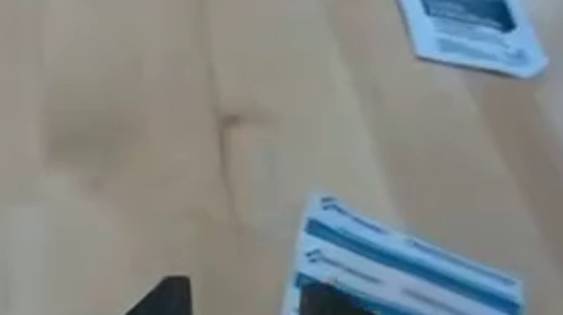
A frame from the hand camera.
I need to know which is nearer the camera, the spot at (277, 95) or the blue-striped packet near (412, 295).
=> The blue-striped packet near (412, 295), by the look of it.
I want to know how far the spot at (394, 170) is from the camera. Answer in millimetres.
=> Approximately 189 mm.
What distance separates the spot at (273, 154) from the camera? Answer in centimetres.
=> Approximately 17.7 cm.
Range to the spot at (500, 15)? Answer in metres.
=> 0.264 m, roughly.
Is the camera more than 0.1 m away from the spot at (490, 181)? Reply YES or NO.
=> YES
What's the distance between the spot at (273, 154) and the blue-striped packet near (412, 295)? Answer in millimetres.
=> It's about 50 mm.
